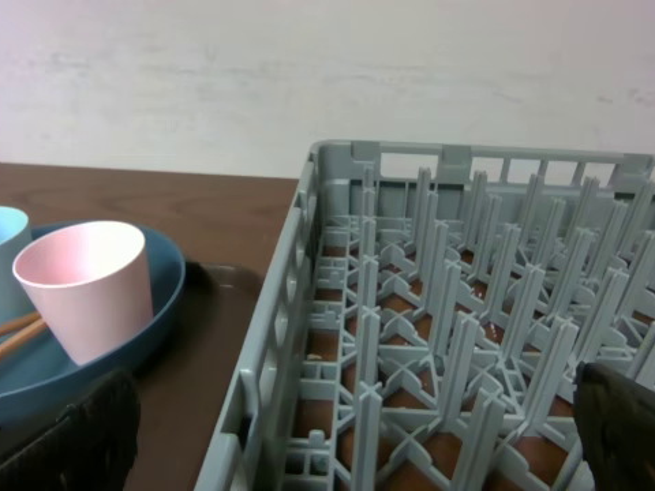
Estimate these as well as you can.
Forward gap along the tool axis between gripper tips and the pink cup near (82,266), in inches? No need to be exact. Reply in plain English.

The forward offset of the pink cup near (82,266) from the gripper's fingertips along the gripper's axis is 8 inches.

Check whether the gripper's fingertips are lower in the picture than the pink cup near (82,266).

Yes.

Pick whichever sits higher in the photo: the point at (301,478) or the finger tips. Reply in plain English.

The finger tips are higher in the photo.

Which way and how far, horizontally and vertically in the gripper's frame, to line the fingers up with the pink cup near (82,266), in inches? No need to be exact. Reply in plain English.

To line the gripper up with the pink cup near (82,266) in its own frame, it should move 7 inches to the left and 3 inches down.

